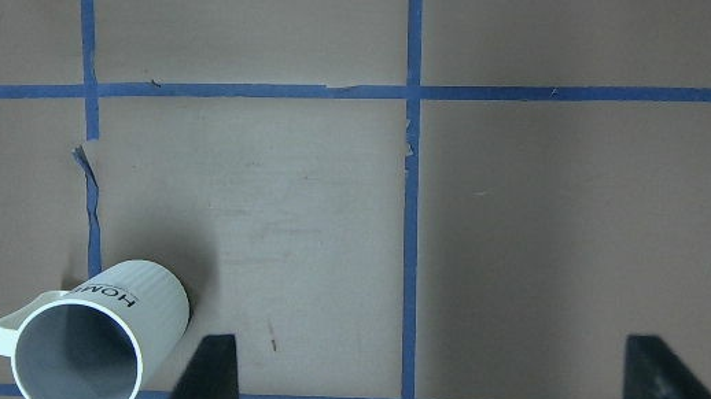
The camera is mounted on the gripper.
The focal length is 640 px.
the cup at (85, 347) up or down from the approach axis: down
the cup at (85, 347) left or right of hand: left
